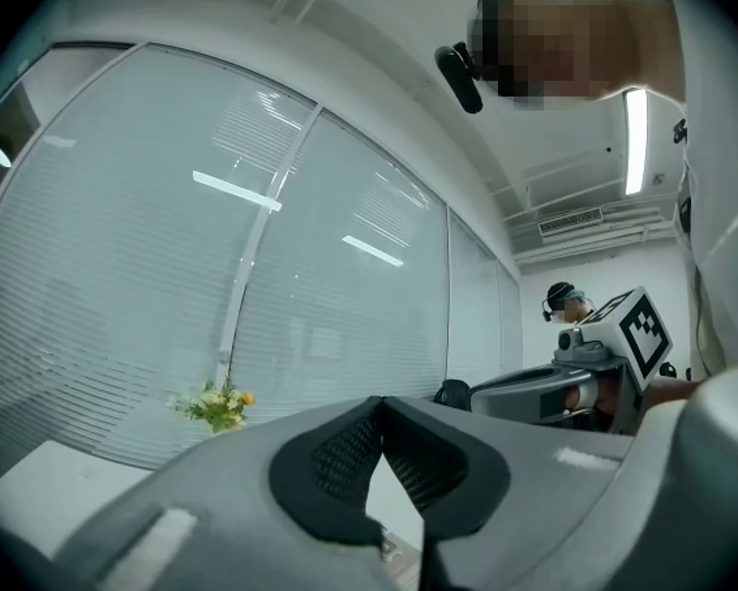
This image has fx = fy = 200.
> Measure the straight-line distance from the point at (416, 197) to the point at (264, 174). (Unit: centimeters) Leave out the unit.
89.1
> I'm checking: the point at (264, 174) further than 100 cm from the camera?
no
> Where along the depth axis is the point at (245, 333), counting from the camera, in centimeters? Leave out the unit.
52.1
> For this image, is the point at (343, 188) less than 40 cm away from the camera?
no
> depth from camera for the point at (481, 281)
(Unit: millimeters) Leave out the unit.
1597
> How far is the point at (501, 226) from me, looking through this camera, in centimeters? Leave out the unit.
240.9
